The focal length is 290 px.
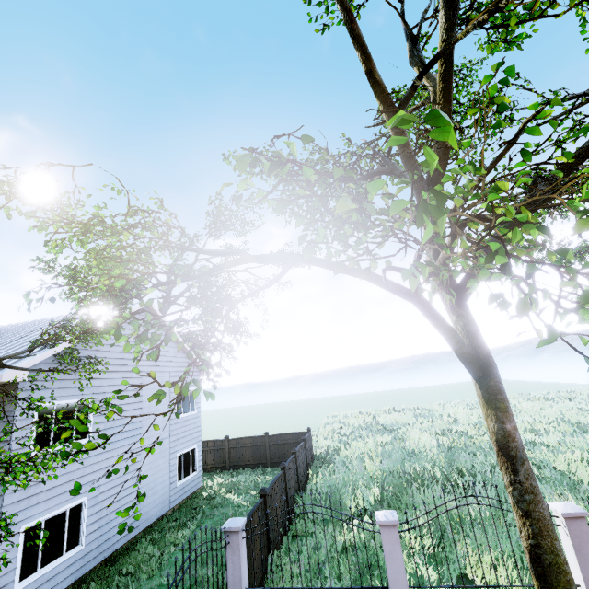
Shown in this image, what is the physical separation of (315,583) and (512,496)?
5892mm

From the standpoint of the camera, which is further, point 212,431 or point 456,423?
point 212,431

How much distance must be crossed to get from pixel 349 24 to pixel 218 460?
2157 centimetres

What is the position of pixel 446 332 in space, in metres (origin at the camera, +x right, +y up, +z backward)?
(2.98, -0.75, -5.75)

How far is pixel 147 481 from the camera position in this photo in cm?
1212

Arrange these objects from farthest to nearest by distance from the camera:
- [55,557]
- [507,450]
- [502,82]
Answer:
[55,557]
[507,450]
[502,82]

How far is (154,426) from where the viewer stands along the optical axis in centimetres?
455

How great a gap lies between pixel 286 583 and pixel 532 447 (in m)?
15.0

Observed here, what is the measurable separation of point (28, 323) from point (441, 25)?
60.5 ft

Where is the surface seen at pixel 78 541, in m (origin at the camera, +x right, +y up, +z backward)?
(-6.61, -7.56, -9.02)

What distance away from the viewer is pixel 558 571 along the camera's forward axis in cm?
462

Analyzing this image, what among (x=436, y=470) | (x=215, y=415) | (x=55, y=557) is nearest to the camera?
(x=55, y=557)

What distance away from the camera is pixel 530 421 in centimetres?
2158

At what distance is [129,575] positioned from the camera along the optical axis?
339 inches

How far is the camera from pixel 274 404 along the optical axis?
7181 centimetres

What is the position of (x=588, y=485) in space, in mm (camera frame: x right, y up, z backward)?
(11287, -7330, -11305)

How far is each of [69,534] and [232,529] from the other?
20.6 feet

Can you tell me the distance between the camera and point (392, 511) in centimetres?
611

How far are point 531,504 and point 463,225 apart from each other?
4822mm

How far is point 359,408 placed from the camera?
45.2m

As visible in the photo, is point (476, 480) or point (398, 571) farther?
point (476, 480)

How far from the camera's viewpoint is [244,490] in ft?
48.2

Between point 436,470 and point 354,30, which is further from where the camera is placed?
point 436,470
